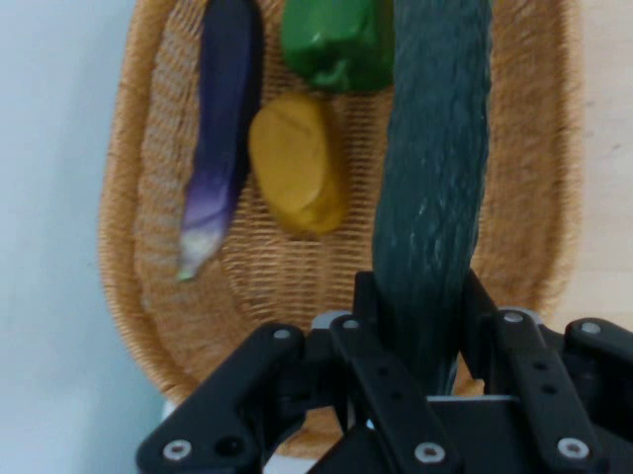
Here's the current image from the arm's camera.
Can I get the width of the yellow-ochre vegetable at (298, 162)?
5.3 centimeters

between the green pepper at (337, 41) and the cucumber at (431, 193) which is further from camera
The green pepper

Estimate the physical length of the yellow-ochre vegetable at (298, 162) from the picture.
8.4 centimeters

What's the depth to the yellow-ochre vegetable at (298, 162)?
33.7 centimeters

